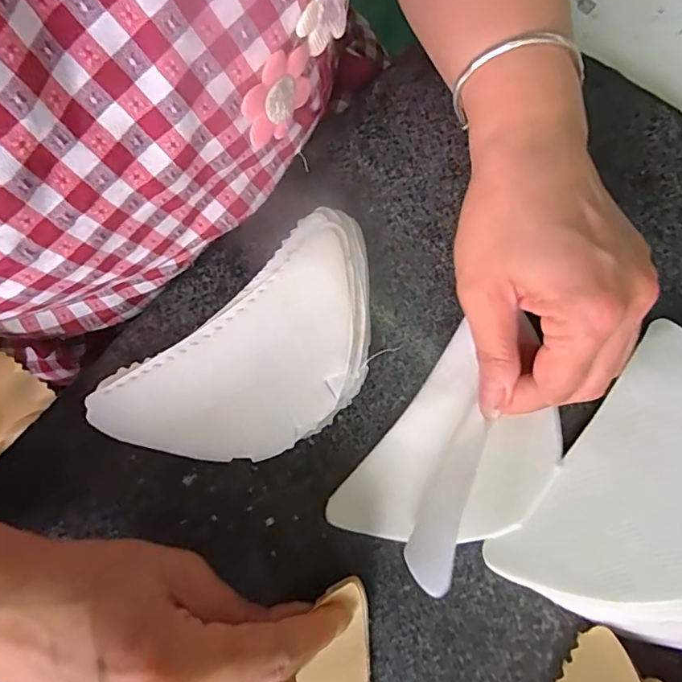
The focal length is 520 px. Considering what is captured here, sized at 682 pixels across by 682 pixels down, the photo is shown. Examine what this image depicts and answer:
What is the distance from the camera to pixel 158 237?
0.776 feet

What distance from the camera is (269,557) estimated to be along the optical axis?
0.876ft

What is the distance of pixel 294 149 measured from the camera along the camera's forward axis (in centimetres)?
26.1

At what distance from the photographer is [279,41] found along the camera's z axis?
0.634 feet

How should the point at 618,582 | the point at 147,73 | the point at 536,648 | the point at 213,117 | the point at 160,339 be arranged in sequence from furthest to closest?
the point at 160,339, the point at 536,648, the point at 618,582, the point at 213,117, the point at 147,73

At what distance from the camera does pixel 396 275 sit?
0.289m

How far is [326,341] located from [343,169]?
108 mm

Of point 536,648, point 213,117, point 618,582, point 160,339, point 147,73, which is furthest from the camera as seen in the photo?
point 160,339

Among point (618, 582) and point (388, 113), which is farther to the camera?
point (388, 113)

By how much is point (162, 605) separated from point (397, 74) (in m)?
0.304

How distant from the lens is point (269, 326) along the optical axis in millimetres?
272

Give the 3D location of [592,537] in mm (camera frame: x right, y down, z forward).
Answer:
(114, 89, 235)

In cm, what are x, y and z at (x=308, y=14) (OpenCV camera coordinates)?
(-1.2, -12.3, 19.1)

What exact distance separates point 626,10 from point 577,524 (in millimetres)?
334

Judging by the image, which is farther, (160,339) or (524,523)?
(160,339)

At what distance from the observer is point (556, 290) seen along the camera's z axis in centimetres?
19.8

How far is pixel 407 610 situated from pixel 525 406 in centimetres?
11.5

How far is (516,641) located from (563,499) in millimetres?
70

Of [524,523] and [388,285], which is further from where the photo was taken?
[388,285]

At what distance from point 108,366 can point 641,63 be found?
1.251 ft

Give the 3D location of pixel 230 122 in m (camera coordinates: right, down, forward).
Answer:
(-0.044, -0.087, 0.207)

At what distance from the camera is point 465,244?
22.6 centimetres

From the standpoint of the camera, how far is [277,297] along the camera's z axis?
275mm
